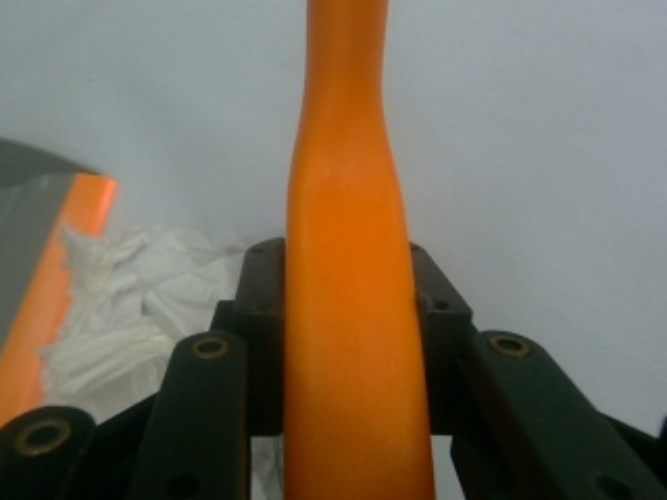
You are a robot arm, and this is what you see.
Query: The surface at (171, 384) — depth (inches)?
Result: 2.4
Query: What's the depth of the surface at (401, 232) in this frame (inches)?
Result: 3.5
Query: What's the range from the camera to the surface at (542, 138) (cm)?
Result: 18.7
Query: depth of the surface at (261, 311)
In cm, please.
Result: 7.7
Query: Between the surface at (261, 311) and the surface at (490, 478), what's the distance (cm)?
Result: 4.3
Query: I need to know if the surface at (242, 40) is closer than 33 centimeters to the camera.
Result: yes
